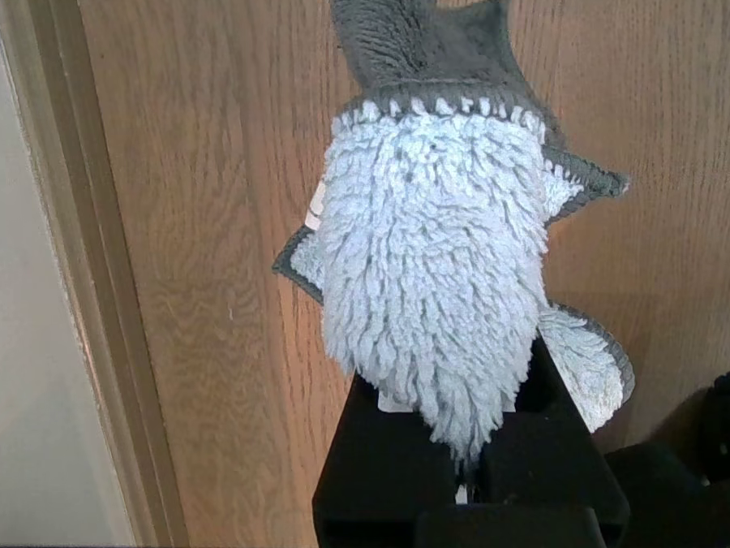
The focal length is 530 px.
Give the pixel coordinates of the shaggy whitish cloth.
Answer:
[431,254]

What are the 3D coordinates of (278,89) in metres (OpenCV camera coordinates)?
(-0.066, -0.143, 0.416)

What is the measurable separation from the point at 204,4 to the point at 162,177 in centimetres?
14.0

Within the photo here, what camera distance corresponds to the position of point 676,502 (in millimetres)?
366

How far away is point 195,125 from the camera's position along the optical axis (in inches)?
16.97

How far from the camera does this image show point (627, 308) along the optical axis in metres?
0.486

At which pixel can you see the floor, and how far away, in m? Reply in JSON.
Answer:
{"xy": [727, 181], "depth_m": 0.429}

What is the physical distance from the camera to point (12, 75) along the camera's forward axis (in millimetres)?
366

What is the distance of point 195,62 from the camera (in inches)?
16.11

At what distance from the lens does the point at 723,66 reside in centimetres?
39.1

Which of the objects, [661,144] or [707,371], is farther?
[707,371]

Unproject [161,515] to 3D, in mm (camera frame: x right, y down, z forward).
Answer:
(-223, 266, 594)

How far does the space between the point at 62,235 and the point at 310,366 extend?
0.244 metres

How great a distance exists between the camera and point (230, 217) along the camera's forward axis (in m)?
0.466

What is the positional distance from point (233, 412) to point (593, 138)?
437 mm

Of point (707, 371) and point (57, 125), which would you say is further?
point (707, 371)

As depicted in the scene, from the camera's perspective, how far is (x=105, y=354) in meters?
0.481

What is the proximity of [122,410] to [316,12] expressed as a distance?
39.3 centimetres

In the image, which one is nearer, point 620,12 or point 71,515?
point 620,12
